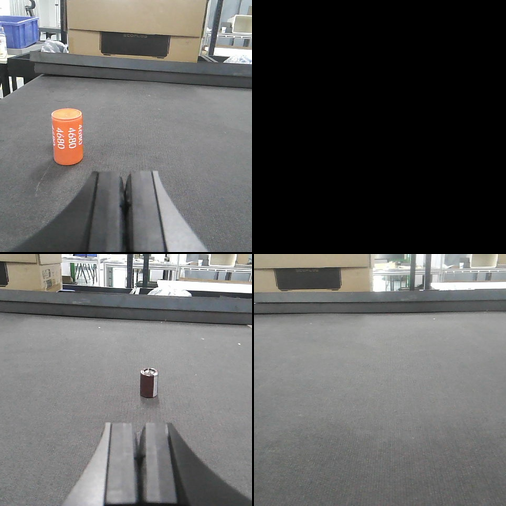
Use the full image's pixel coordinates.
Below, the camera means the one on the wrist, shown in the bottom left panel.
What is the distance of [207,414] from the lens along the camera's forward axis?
1.312ft

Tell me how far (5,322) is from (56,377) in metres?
0.41

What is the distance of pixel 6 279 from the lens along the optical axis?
2.911ft

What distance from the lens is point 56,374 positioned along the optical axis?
0.51m

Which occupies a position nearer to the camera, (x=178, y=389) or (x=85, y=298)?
(x=178, y=389)

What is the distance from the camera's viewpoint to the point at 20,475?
0.29 meters

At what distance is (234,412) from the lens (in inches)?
15.94

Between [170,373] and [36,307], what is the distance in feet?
1.93

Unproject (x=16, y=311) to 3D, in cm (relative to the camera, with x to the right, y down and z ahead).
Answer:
(-37.4, -23.5, 90.4)

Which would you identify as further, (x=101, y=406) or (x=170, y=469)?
(x=101, y=406)

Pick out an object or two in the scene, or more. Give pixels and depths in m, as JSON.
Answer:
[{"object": "cylindrical capacitor", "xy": [149, 383], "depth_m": 0.421}]

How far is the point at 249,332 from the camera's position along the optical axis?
2.608 feet

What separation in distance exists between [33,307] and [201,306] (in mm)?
574

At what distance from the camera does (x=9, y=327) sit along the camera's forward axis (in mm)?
761

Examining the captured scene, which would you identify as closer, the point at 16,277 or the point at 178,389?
the point at 178,389

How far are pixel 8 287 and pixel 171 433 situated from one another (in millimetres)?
963

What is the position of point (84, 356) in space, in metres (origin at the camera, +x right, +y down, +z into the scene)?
(-0.094, -0.054, 0.594)

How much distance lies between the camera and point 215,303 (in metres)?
0.88
